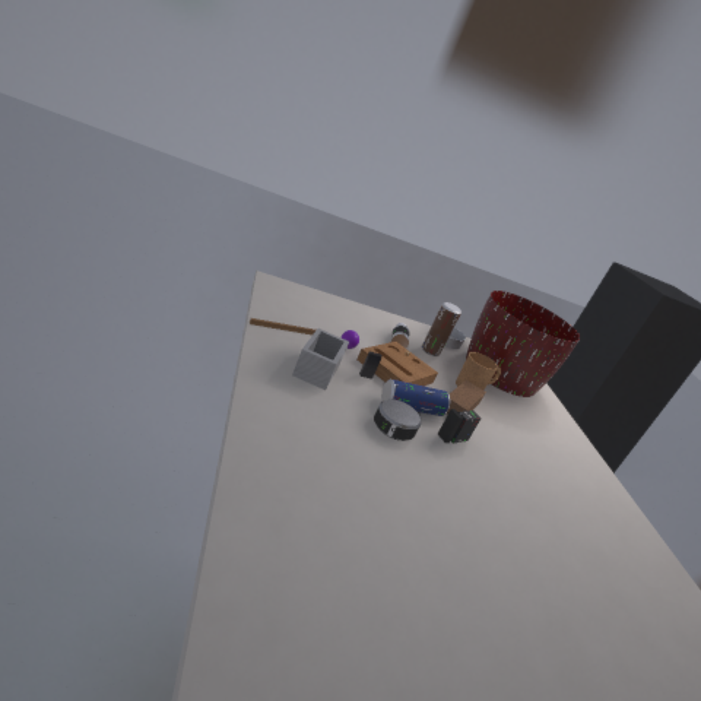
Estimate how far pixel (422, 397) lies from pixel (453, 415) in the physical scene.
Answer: about 3 inches
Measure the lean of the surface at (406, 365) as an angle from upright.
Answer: about 89°
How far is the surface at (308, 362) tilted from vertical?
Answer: about 1°
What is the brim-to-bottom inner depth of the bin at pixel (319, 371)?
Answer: about 2 inches
